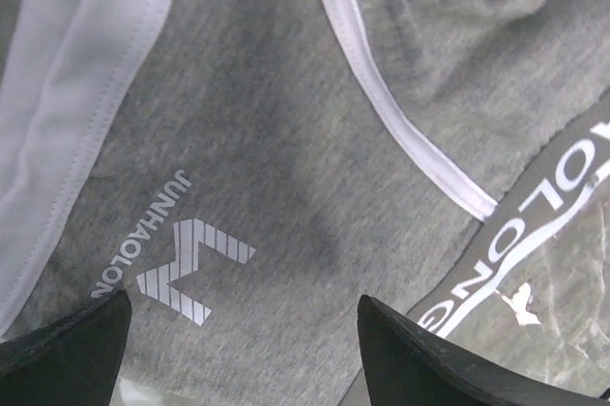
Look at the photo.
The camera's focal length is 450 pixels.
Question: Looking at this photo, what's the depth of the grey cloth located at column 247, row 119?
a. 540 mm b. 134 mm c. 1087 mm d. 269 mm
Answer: b.

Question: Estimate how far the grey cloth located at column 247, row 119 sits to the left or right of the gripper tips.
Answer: 2 mm to the right

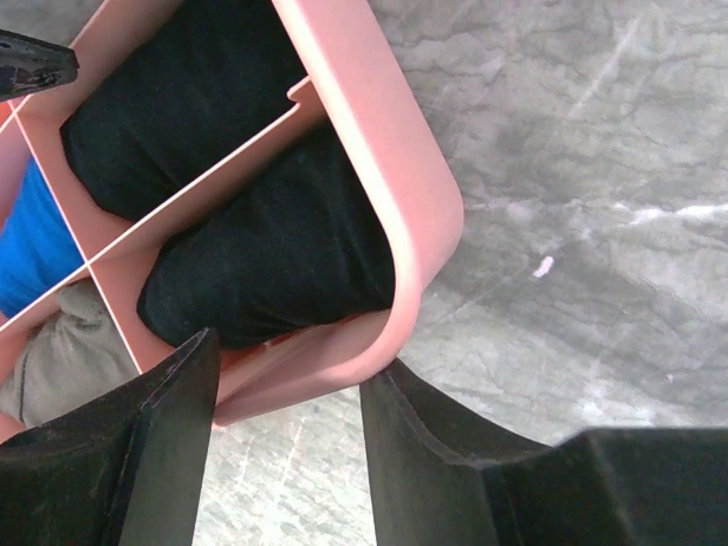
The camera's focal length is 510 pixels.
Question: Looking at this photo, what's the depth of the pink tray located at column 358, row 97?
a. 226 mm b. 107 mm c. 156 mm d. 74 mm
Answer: b.

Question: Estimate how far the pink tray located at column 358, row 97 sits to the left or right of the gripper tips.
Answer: 16 mm to the right

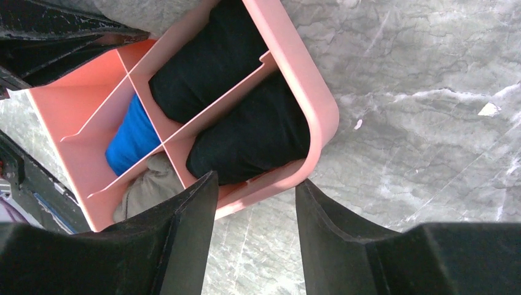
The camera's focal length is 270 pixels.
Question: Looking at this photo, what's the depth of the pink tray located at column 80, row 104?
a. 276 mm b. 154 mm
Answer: a.

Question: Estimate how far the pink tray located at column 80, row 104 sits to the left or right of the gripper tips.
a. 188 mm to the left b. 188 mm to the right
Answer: a.

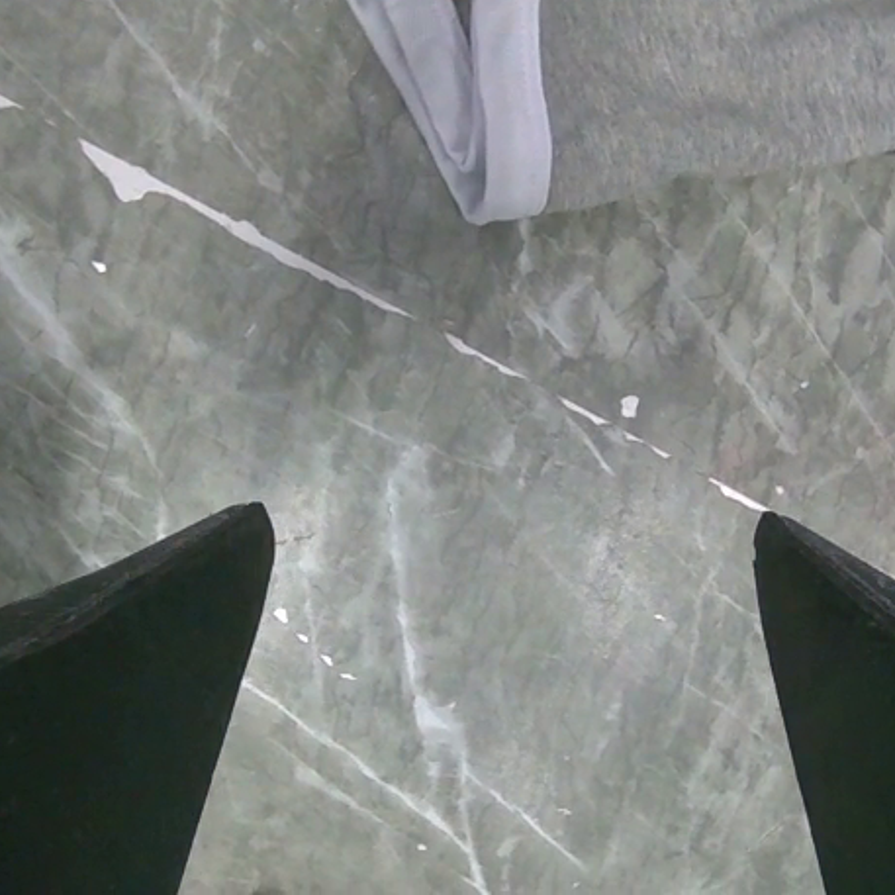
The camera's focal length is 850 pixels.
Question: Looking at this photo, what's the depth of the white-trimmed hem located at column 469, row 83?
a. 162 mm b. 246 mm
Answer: b.

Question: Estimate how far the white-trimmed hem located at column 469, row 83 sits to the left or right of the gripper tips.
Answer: 17 mm to the left

